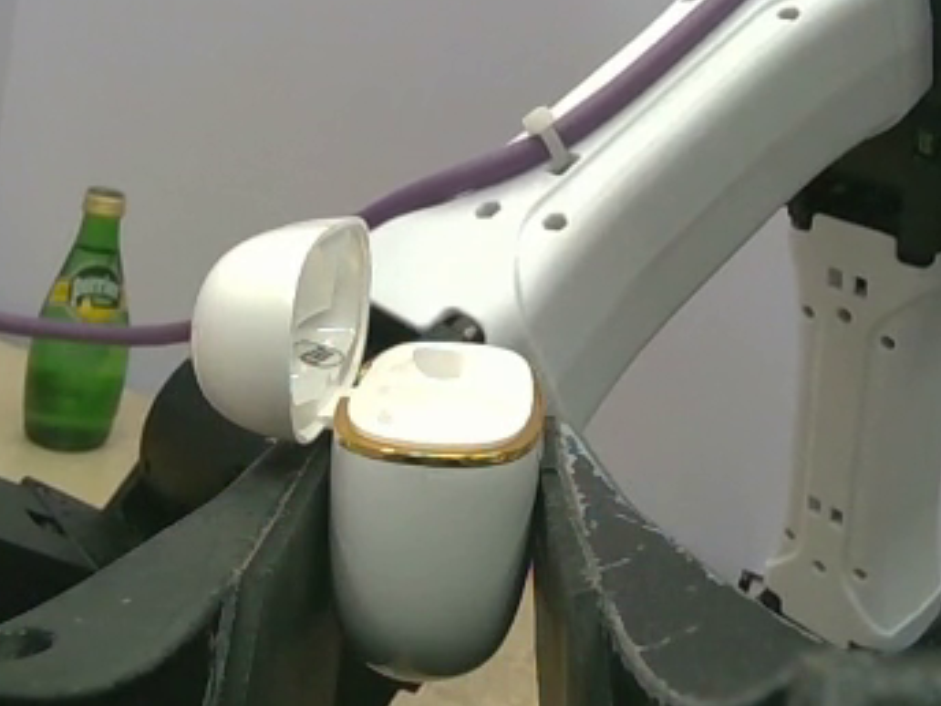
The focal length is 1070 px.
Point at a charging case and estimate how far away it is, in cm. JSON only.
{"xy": [436, 425], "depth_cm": 12.3}
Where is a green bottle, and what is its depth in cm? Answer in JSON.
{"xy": [72, 378], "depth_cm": 74.1}
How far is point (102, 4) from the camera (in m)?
0.910
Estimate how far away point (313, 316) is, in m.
0.131
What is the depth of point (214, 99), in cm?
88.9
